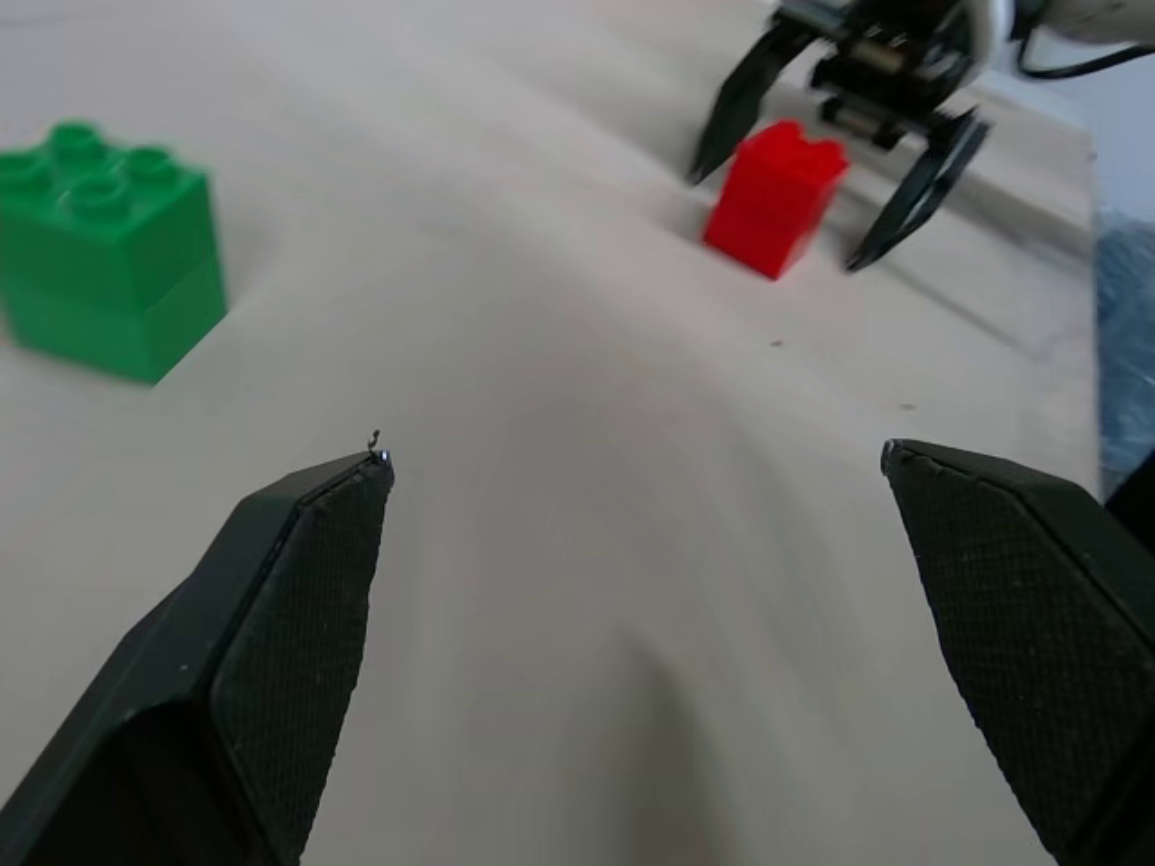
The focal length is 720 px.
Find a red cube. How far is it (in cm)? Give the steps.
Location: (784, 179)
Endpoints: (740, 260), (803, 138)
Span in pixels = sqrt((803 - 740)**2 + (260 - 138)**2) = 137 px
True span ~ 4.4 cm
Depth = focal length * true span / span in pixels = 720 * 4.4 / 137 = 23.1 cm
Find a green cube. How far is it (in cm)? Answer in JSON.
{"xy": [105, 224], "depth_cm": 13.9}
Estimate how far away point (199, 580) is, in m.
0.07
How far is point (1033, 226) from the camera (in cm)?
35.2
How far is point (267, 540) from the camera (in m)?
0.07
